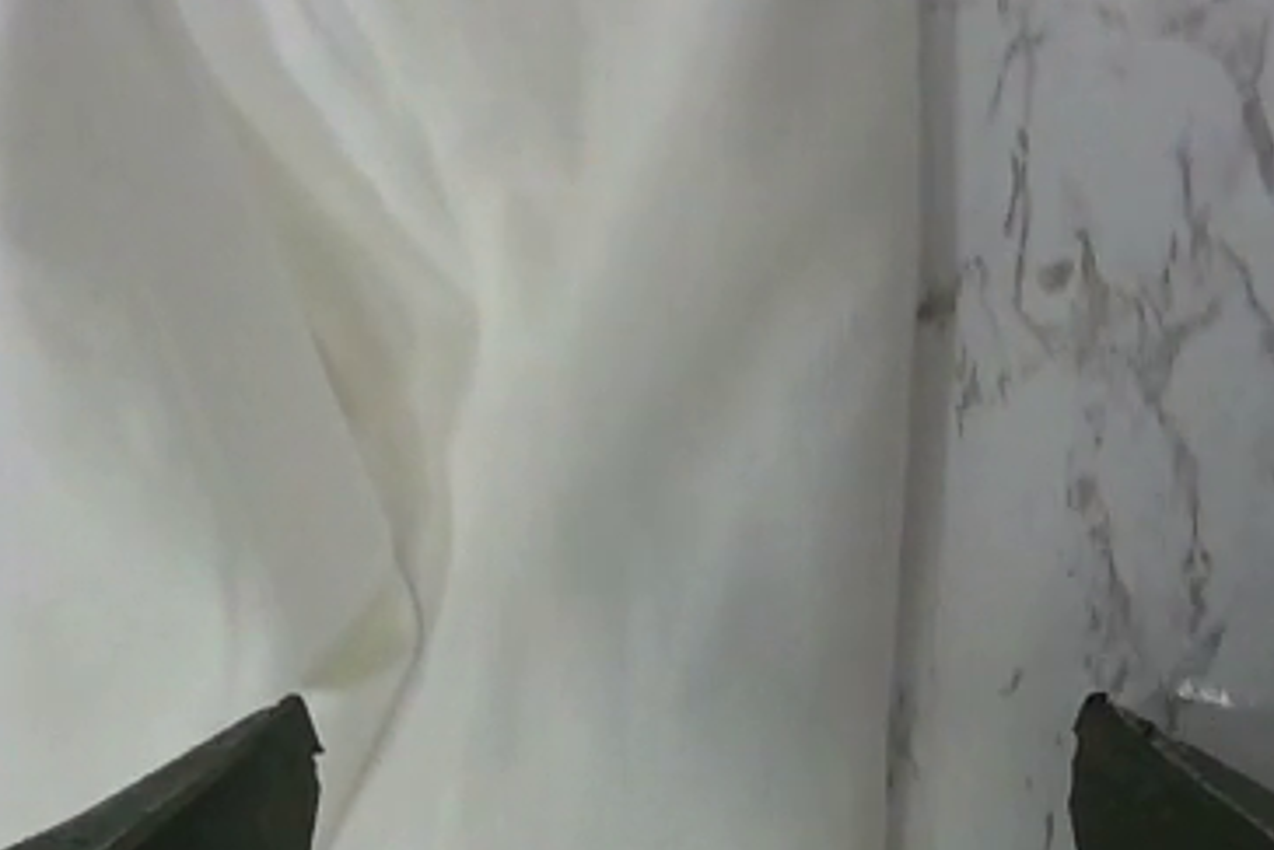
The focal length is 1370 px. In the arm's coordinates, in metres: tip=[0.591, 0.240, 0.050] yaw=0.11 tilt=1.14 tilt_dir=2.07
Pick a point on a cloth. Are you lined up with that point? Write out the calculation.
Cloth: pixel (404, 348)
Where the gripper would land if lowered vertically: (834, 741)
Offset right in the image ≈ -0.075 m
Offset up in the image ≈ 0.062 m
Image right, in the arm's axes = (cos(yaw), sin(yaw)) = (cos(0.11), sin(0.11)) = (0.994, 0.110)
Image up, in the arm's axes = (-sin(yaw), cos(yaw)) = (-0.110, 0.994)
Move = offset right × image right + offset up × image up = -0.075 × (0.994, 0.110) + 0.062 × (-0.110, 0.994) = (-0.081, 0.053) m
Goal = tip + move = (0.591, 0.240) + (-0.081, 0.053) = (0.510, 0.293) m
Length of the move = √((-0.081)² + 0.053²) = 0.097 m
Lined up (within 0.02 m)? 0.097 ≥ 0.02, so no
